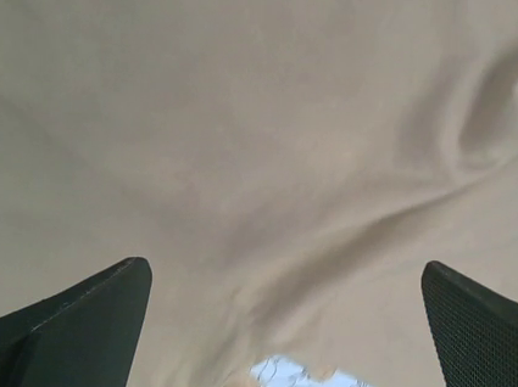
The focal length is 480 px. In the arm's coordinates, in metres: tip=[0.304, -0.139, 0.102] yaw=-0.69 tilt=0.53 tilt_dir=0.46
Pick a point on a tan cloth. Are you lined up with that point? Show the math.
Tan cloth: pixel (291, 111)
Going straight down, the gripper lands at: (242, 181)
Offset right in the image ≈ 0.024 m
Offset up in the image ≈ 0.033 m
Image right, in the arm's axes = (cos(yaw), sin(yaw)) = (cos(-0.69), sin(-0.69)) = (0.771, -0.637)
Image up, in the arm's axes = (-sin(yaw), cos(yaw)) = (0.637, 0.771)
Move = offset right × image right + offset up × image up = 0.024 × (0.771, -0.637) + 0.033 × (0.637, 0.771) = (0.040, 0.010) m
Goal = tip + move = (0.304, -0.139) + (0.040, 0.010) = (0.344, -0.129) m
Length of the move = √(0.040² + 0.010²) = 0.041 m
Lined up (within 0.02 m)? 0.041 ≥ 0.02, so no
